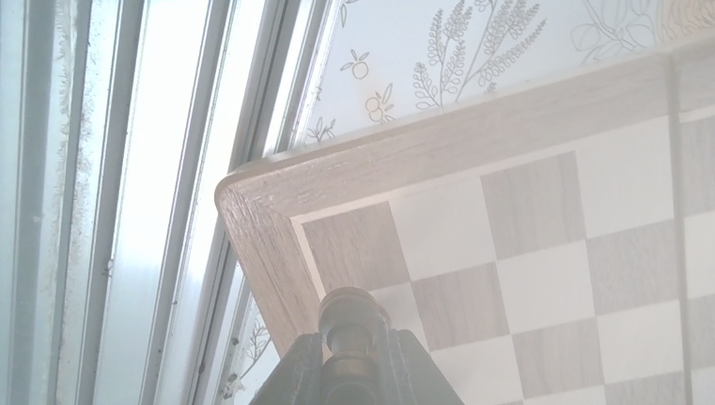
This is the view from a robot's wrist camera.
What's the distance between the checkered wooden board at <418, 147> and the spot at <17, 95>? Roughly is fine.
approximately 6 inches

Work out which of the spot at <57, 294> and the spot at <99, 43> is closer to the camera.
the spot at <99, 43>

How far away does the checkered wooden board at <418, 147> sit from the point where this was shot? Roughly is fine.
approximately 5 inches

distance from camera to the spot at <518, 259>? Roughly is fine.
approximately 5 inches

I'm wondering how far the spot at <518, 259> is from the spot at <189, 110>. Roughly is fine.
approximately 5 inches

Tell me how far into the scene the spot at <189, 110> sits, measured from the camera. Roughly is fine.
approximately 6 inches

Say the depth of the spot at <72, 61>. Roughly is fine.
approximately 6 inches

